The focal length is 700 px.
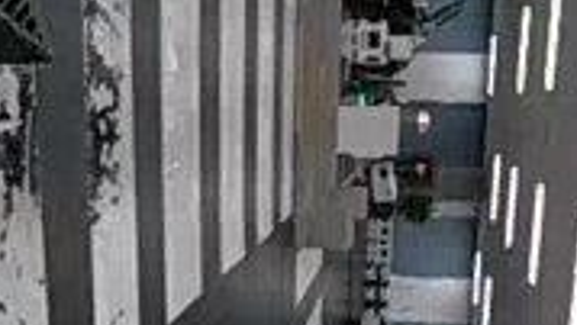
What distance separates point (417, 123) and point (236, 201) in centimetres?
875.3

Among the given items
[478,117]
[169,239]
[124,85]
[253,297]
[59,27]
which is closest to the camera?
[59,27]

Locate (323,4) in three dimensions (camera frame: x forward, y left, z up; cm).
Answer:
(724.1, -35.8, 156.6)

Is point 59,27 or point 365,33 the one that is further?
point 365,33

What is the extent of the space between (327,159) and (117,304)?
4897 mm

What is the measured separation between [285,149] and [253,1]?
63.11 inches

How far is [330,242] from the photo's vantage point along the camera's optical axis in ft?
22.432

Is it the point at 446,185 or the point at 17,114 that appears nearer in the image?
the point at 17,114

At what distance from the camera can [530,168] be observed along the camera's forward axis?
9.316 metres

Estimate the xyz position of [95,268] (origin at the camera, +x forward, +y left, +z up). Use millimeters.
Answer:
(2530, 704, -390)

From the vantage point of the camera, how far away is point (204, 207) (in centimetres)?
384.8

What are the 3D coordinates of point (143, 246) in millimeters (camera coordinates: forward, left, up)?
(2988, 621, -363)

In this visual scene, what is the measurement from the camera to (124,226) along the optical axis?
2.784 m

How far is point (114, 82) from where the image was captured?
2686mm

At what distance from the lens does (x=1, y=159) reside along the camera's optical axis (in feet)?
6.448

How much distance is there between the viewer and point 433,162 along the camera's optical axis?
12.904 metres

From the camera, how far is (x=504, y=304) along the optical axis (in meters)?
10.188

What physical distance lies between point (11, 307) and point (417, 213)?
1132.4 centimetres

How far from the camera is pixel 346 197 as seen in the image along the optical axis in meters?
8.069

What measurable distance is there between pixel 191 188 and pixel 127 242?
0.820 metres

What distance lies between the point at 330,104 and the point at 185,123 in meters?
4.323

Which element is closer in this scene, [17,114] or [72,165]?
[17,114]

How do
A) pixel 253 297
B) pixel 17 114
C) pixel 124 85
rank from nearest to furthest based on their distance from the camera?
pixel 17 114 → pixel 124 85 → pixel 253 297
